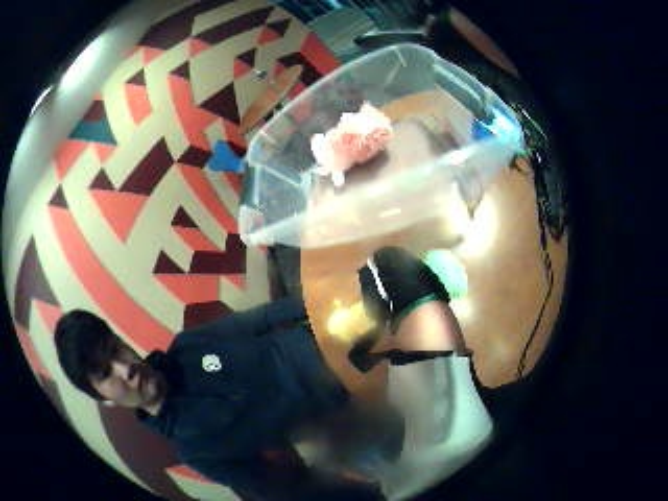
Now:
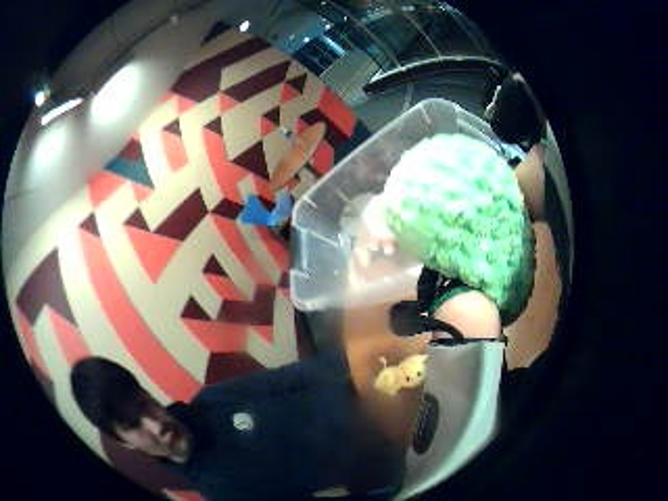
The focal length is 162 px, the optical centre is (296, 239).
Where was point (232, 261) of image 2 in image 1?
[201, 211]
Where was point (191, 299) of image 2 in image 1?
[161, 254]
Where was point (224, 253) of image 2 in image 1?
[192, 203]
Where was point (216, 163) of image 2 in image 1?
[182, 111]
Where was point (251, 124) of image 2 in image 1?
[222, 67]
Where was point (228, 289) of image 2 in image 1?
[198, 239]
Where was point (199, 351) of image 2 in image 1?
[174, 305]
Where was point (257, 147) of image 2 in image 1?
[227, 90]
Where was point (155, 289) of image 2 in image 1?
[126, 249]
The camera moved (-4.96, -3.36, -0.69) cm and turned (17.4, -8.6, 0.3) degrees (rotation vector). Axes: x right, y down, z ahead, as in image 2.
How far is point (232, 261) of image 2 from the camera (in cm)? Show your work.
In image 1: (201, 211)
Lens distortion: too large to triangulate
Depth by eye ≈ 161.5 cm
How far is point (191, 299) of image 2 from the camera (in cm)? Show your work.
In image 1: (161, 254)
Lens distortion: too large to triangulate
Depth by eye ≈ 106.5 cm
